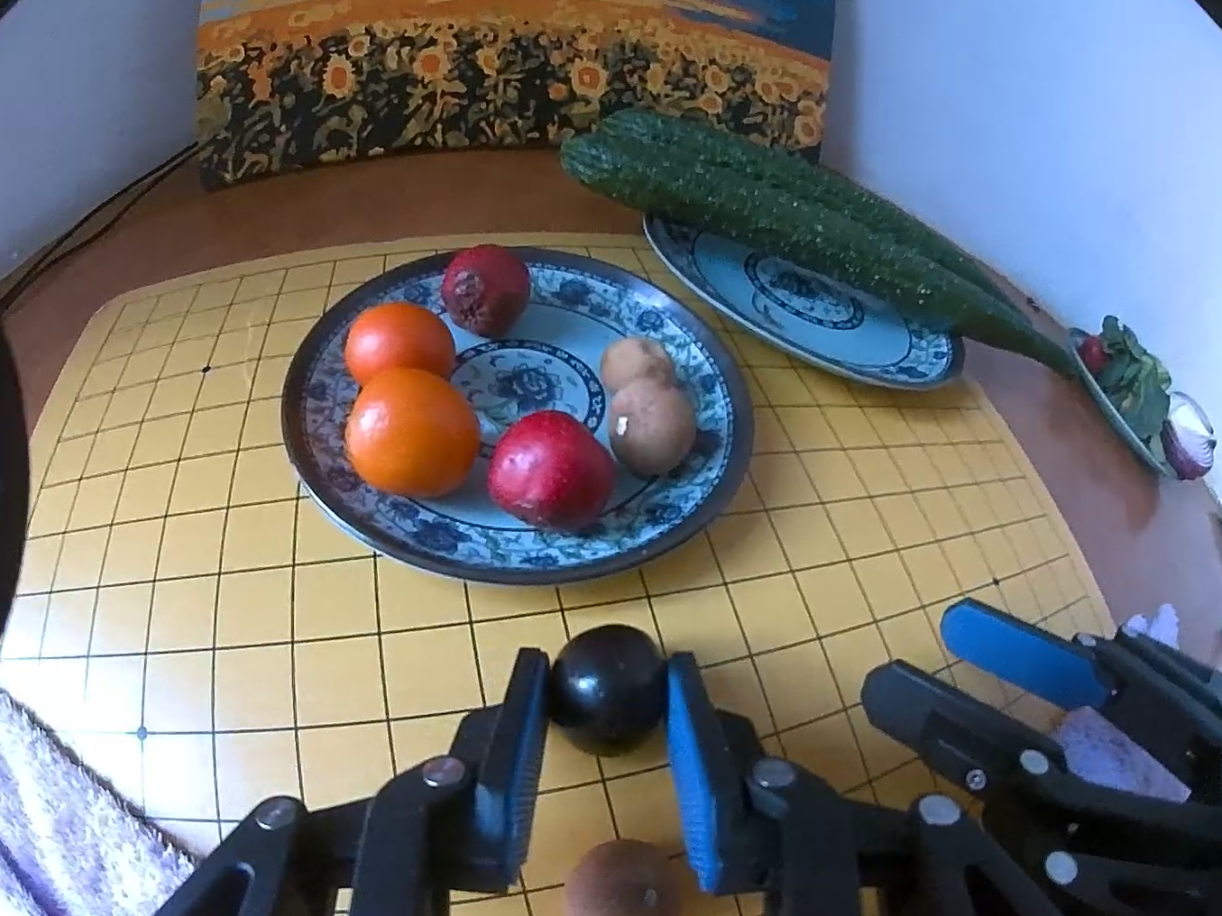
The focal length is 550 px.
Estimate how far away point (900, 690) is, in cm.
11.1
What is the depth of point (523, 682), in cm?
10.4
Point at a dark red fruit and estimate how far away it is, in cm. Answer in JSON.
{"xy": [487, 288], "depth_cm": 16.5}
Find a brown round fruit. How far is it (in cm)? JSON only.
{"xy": [620, 893], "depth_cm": 8.6}
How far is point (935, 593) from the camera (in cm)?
16.5
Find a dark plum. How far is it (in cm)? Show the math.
Location: (607, 689)
Endpoints: (550, 690), (666, 690)
Size in pixels = 666 - 550 = 116 px
Physical size ≈ 2.4 cm
Distance = focal length * physical size / size in pixels = 550 * 2.4 / 116 = 11.4 cm
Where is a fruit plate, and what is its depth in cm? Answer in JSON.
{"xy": [717, 487], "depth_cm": 15.3}
